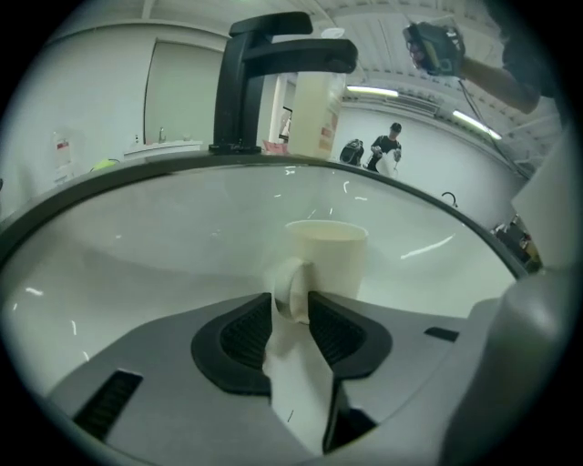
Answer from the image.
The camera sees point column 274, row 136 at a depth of 290.0 centimetres.
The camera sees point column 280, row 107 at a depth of 257.1 centimetres.
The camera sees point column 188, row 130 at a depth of 164.1 centimetres.
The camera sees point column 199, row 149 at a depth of 151.6 centimetres.
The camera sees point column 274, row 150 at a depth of 215.8 centimetres.
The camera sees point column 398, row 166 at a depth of 312.6 centimetres.
